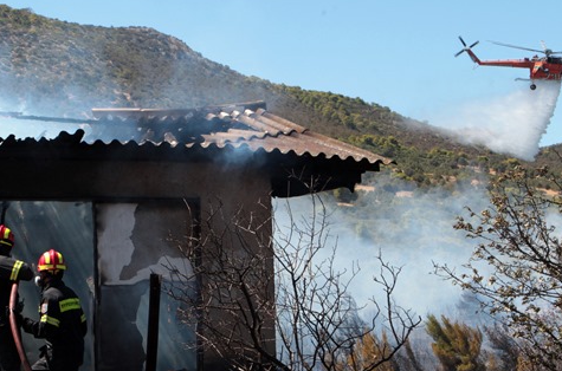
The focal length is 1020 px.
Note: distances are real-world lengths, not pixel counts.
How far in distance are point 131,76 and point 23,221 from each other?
1620 inches

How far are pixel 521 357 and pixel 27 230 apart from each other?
1408cm

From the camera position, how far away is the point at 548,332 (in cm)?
987

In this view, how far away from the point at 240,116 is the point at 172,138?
1.62 meters

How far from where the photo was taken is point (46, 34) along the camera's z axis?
53.3m

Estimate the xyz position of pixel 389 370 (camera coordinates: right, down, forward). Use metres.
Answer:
(2.75, 4.68, 25.88)

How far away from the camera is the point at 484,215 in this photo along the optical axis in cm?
1055

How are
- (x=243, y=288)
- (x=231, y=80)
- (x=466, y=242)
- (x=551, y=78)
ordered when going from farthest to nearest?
(x=231, y=80) → (x=466, y=242) → (x=551, y=78) → (x=243, y=288)

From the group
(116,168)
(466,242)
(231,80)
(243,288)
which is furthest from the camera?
(231,80)

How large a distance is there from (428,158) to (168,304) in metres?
44.0

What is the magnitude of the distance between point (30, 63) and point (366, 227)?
18.1 meters

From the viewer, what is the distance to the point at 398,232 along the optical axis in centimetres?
4587

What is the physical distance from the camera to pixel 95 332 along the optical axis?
11028mm

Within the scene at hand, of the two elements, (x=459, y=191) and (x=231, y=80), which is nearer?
(x=459, y=191)

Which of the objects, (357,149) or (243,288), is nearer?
(243,288)

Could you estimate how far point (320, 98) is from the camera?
60319 millimetres

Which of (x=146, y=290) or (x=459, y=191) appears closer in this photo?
(x=146, y=290)

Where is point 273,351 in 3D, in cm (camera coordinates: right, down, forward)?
(-8, 183, 1127)

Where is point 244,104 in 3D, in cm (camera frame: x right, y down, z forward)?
(-48, -107, 1347)

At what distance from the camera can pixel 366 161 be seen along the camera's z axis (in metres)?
11.3

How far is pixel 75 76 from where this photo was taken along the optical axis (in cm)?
4992

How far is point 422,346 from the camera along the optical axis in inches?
1224

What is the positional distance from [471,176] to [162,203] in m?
41.4
